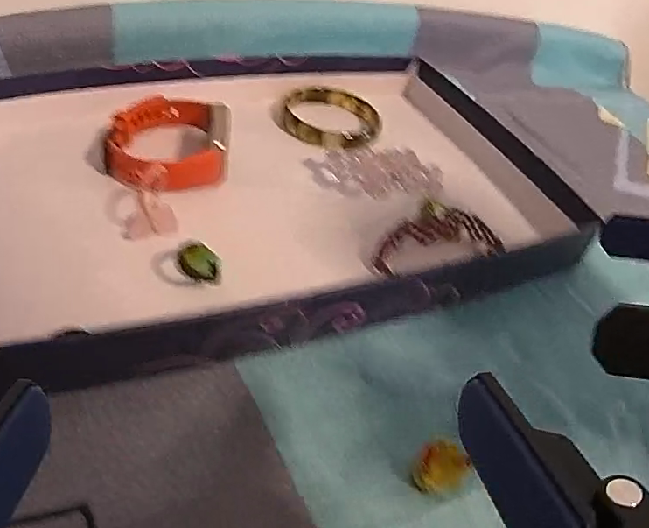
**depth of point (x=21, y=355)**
Approx. 13.8 centimetres.

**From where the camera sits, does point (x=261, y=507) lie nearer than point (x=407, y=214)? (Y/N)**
Y.

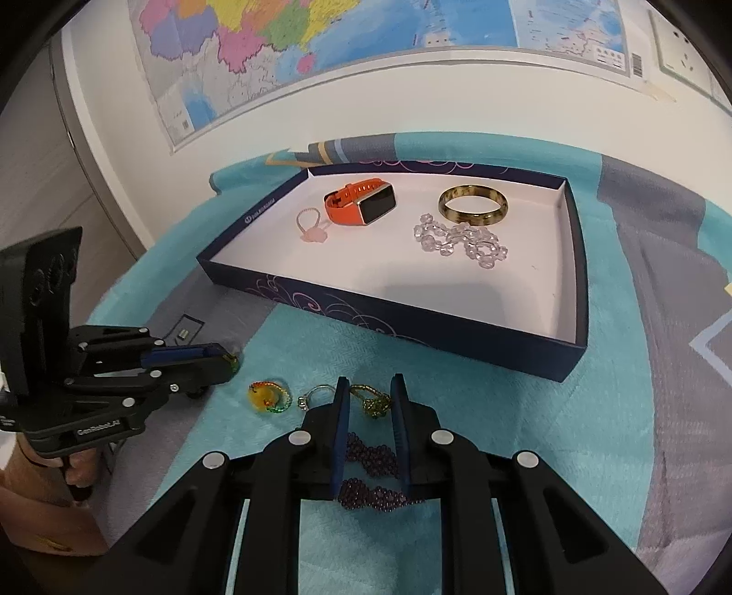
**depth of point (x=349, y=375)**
Approx. 14.7 centimetres.

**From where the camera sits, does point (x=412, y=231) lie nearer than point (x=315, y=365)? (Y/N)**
N.

